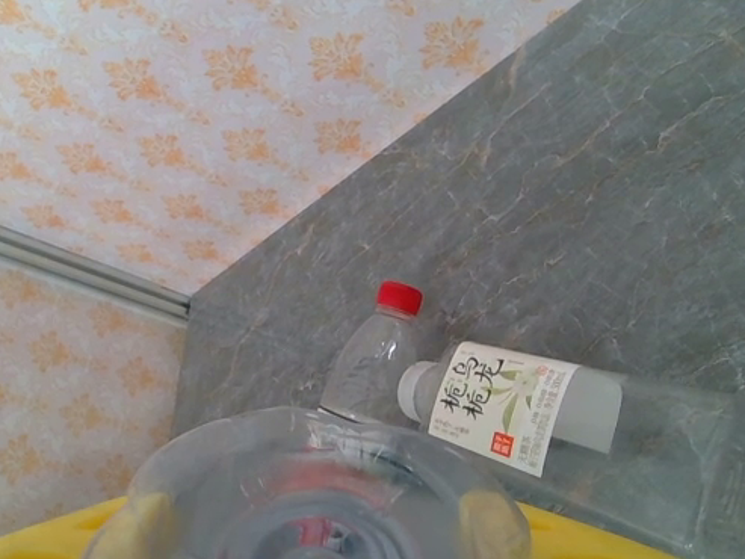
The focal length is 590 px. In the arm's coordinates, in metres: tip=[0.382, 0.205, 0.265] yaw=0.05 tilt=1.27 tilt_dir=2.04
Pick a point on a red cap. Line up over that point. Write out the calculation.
Red cap: pixel (396, 296)
Where the gripper would land: (319, 522)
Error right in the picture ≈ -0.160 m (as if seen from straight overhead; perspective puts the point's pixel right of the landing spot)
Error up in the picture ≈ 0.217 m
Picture right, in the arm's axes = (cos(yaw), sin(yaw)) = (cos(0.05), sin(0.05)) = (0.999, 0.050)
Picture up, in the arm's axes = (-sin(yaw), cos(yaw)) = (-0.050, 0.999)
Move = error right × picture right + error up × picture up = -0.160 × (0.999, 0.050) + 0.217 × (-0.050, 0.999) = (-0.171, 0.209) m
Target = tip + move = (0.382, 0.205) + (-0.171, 0.209) = (0.211, 0.414) m
Distance to move = √((-0.171)² + 0.209²) = 0.270 m
Lined up already (within 0.02 m)? 0.270 ≥ 0.02, so no
